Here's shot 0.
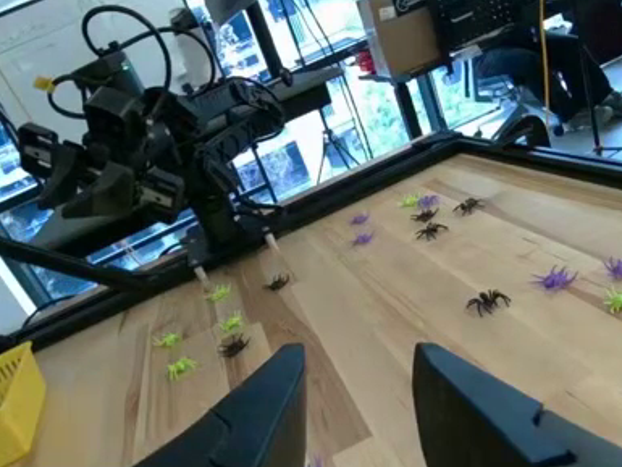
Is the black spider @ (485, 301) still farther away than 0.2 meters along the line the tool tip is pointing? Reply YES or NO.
YES

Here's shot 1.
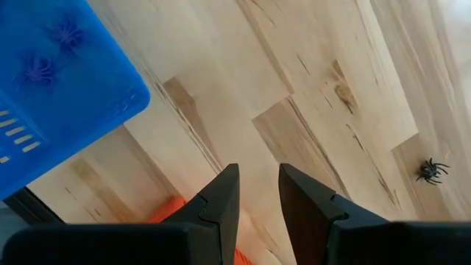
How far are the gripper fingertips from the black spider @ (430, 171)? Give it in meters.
0.231 meters.

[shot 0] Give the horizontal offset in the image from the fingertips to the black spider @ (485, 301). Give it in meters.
About 0.125 meters right, I think.

